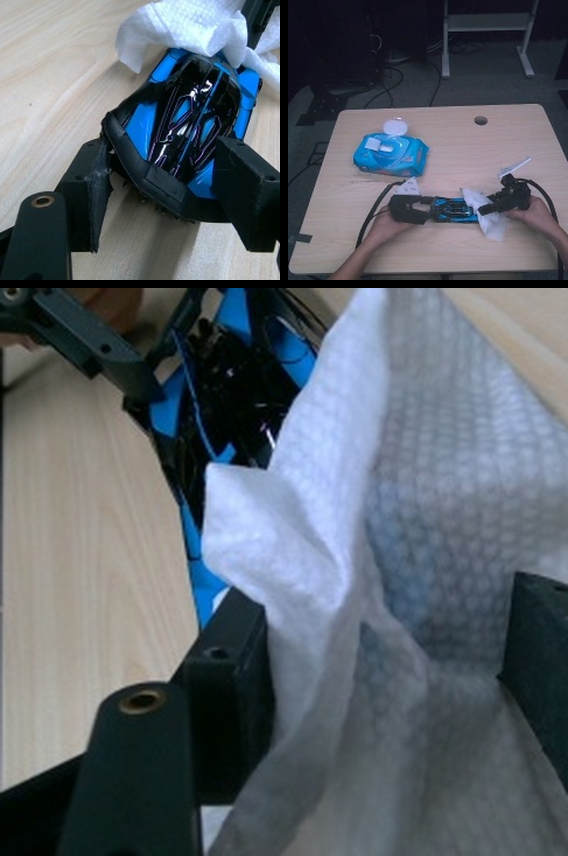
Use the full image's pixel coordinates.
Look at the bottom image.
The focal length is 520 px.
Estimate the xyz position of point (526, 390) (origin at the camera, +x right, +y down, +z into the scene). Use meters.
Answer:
(0.050, -0.038, 0.101)

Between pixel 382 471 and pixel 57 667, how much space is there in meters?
0.163

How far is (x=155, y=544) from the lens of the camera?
0.656 feet

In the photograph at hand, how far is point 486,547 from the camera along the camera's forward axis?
0.088 metres

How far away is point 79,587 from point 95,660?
0.039 m

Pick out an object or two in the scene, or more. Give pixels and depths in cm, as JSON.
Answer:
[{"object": "wipe", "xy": [427, 525], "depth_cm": 8.8}, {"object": "car", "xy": [228, 369], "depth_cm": 15.9}]

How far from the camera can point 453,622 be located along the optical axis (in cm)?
8.9

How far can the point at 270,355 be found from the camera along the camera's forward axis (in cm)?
15.5

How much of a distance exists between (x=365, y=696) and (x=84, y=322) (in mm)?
149

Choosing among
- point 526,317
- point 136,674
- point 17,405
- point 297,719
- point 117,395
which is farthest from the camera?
point 17,405

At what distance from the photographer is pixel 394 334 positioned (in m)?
0.100

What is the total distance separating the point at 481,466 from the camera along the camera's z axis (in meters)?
0.089

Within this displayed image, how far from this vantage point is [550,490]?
0.086 meters

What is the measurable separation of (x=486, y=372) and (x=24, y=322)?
0.152 meters

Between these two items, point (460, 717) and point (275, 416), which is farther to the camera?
point (275, 416)

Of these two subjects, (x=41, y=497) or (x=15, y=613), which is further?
(x=41, y=497)

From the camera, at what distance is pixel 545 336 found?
0.132 metres

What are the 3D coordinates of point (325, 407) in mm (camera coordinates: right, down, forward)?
(8, -31, 96)
